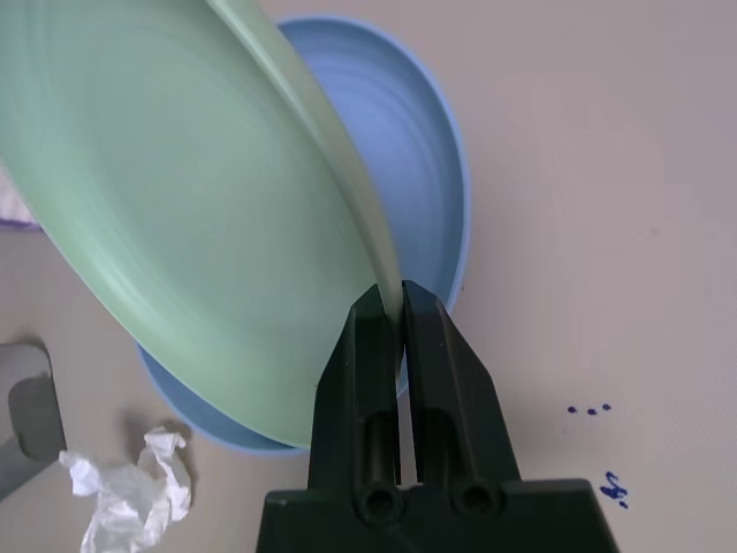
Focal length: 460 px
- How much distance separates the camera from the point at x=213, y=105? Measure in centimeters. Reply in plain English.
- Its depth is about 12.9 centimetres.
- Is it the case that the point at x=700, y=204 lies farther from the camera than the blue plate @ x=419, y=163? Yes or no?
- no
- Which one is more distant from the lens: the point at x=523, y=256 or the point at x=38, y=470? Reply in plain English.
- The point at x=38, y=470 is deeper.
